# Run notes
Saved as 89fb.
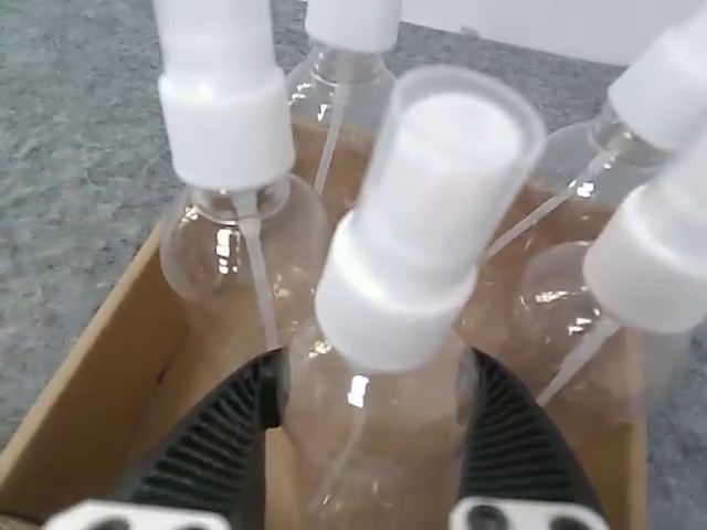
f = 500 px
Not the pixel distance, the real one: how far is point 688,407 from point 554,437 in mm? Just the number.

177

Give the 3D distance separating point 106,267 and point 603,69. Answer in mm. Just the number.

393

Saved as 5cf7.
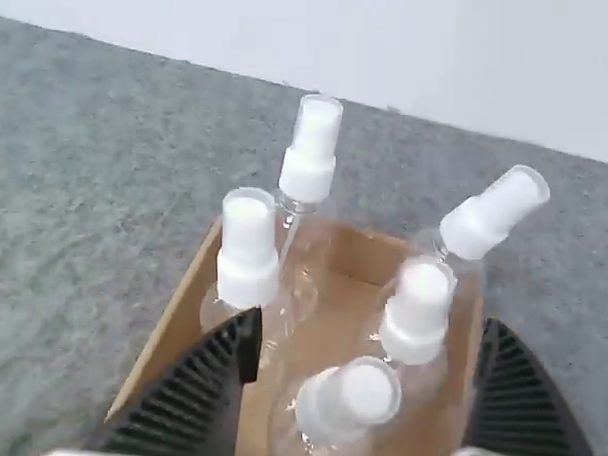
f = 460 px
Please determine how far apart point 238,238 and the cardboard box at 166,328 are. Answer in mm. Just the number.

104

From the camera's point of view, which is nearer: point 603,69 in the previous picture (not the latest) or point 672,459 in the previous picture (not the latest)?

point 672,459 in the previous picture (not the latest)

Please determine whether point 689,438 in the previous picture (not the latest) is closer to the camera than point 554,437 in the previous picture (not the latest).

No

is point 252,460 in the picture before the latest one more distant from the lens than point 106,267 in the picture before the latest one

No

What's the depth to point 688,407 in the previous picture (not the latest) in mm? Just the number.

235

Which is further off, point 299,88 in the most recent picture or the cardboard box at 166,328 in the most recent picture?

point 299,88 in the most recent picture

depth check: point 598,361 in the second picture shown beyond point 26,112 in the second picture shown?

No

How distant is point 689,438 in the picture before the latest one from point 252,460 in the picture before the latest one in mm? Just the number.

221

